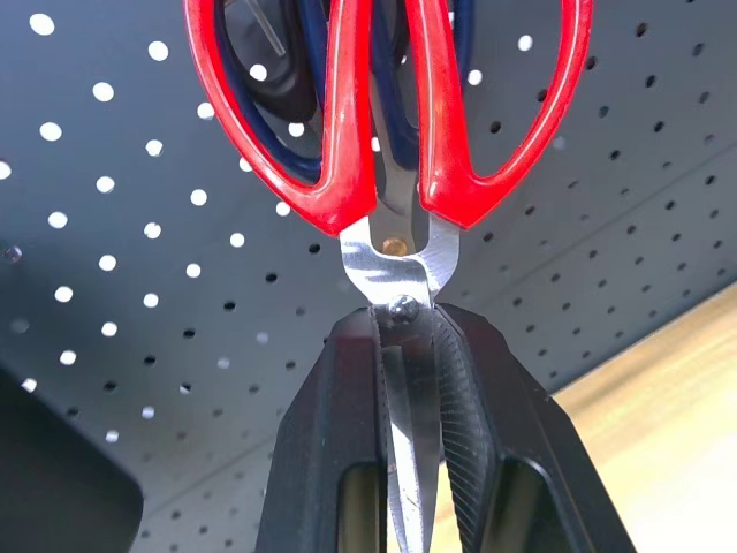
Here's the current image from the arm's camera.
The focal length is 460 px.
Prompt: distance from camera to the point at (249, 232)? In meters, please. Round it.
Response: 0.18 m.

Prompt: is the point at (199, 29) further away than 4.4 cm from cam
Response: Yes.

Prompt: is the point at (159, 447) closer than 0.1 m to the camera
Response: No.

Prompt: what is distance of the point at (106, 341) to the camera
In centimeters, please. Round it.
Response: 19 cm.

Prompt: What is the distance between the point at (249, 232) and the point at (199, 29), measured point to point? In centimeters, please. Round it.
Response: 10 cm.

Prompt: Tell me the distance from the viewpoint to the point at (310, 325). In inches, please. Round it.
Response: 8 in.

